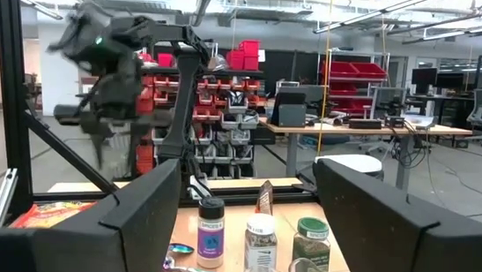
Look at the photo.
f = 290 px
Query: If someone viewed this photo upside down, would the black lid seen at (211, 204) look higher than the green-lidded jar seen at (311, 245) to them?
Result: no
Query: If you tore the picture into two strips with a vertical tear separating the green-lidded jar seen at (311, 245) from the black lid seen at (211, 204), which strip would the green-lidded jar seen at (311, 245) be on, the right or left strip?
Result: right
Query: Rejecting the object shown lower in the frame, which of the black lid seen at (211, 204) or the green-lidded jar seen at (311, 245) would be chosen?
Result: the black lid
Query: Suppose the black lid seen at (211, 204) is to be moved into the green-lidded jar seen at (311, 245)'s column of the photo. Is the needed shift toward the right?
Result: yes
